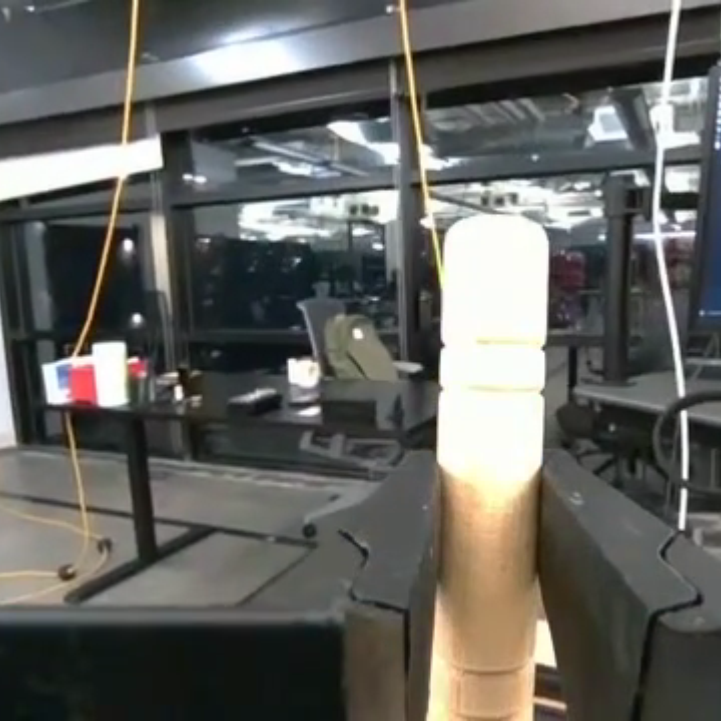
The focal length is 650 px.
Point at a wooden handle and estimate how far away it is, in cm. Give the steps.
Pixel: (491, 461)
Edges: (437, 466), (539, 469)
Size in pixels = sqrt((539 - 437)^2 + (469 - 466)^2) = 102 px
Real size ≈ 1.6 cm
Distance from the camera = focal length * real size / size in pixels = 650 * 1.6 / 102 = 10.2 cm
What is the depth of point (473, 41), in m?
2.990
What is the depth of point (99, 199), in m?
4.187
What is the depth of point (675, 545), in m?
0.072
